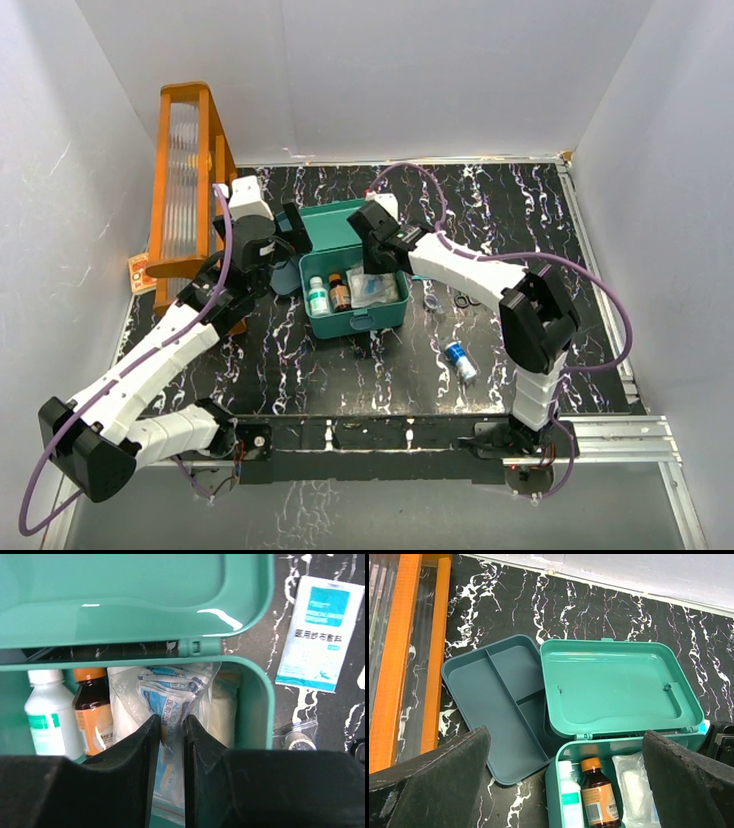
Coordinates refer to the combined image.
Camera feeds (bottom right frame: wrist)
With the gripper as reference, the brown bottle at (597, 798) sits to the right.
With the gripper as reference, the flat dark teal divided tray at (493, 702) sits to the left.
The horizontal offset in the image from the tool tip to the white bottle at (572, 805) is 8 millimetres to the right.
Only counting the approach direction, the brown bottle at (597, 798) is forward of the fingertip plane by 46 millimetres.
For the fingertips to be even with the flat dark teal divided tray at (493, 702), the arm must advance 183 millimetres.
